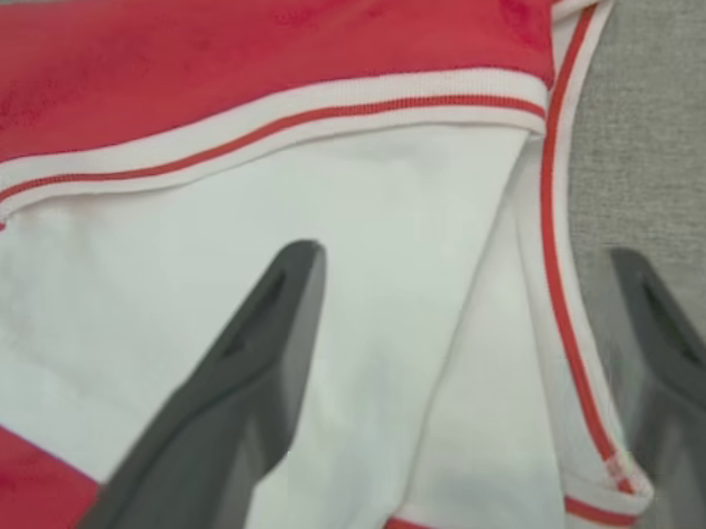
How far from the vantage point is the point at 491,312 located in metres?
0.167

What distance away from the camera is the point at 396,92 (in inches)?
7.06

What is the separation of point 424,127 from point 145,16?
98 mm

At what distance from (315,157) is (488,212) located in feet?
0.165

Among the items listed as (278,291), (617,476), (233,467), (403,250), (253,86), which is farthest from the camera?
(253,86)

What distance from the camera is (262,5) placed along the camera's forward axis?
0.688 feet

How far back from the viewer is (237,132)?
19.7 cm

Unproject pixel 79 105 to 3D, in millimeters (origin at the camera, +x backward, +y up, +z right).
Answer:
(-224, 48, -81)

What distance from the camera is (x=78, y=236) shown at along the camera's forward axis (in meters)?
0.206

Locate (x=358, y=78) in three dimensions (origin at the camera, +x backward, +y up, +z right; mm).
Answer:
(-185, 49, 2)

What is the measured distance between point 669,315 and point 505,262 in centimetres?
8.5

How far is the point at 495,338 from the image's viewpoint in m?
0.166

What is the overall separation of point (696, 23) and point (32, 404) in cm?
20.6

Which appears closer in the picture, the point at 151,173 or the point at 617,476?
the point at 617,476

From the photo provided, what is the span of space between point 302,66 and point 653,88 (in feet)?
0.319

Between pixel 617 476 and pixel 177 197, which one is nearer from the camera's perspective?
pixel 617 476

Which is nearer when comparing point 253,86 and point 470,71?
point 470,71

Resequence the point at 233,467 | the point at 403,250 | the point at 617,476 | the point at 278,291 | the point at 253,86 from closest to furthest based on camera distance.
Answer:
1. the point at 233,467
2. the point at 278,291
3. the point at 617,476
4. the point at 403,250
5. the point at 253,86

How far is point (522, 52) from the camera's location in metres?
0.171

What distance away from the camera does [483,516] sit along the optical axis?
0.156 m

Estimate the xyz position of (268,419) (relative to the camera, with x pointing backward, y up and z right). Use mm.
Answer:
(-86, -18, -10)

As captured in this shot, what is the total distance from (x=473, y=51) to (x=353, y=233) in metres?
0.056

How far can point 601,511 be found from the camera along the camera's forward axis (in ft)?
0.496
